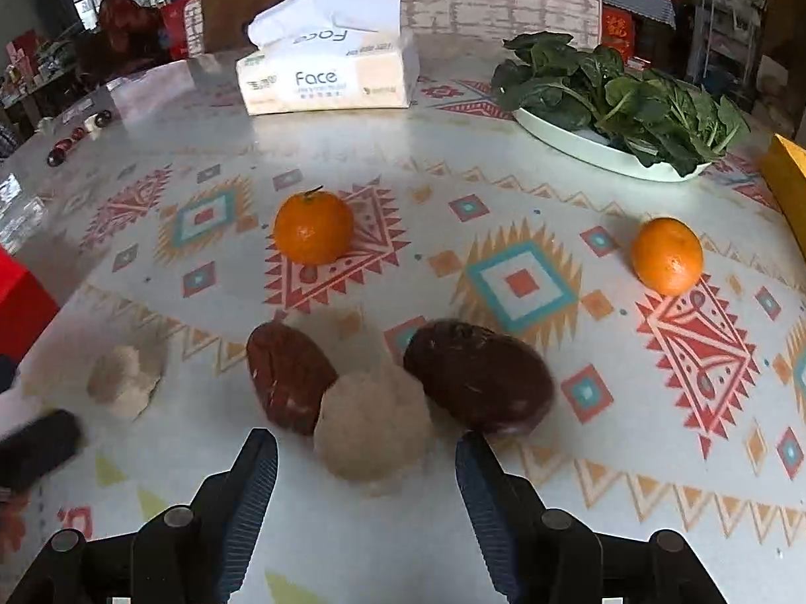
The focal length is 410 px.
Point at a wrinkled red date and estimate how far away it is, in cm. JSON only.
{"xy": [288, 377], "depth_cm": 12.6}
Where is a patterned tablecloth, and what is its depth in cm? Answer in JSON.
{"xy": [523, 281], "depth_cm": 16.6}
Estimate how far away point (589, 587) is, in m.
0.053
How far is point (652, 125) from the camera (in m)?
0.166
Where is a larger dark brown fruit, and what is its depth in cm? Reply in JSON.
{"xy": [480, 377], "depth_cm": 11.5}
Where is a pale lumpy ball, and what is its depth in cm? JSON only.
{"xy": [374, 426], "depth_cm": 10.4}
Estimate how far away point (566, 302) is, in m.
0.157
